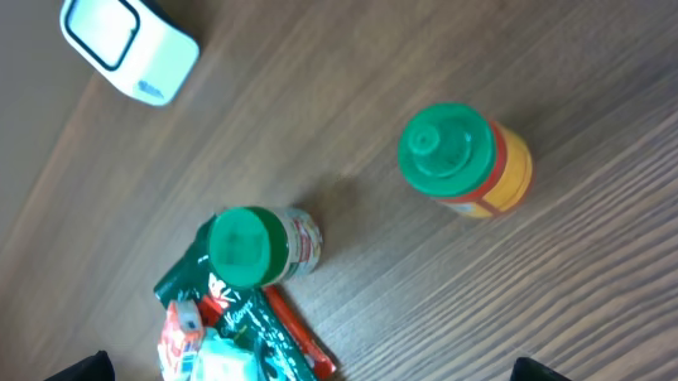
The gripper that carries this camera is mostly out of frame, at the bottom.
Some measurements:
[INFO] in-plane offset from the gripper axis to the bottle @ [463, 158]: Right: 0.069 m, up: 0.022 m
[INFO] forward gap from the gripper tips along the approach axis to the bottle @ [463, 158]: 0.111 m
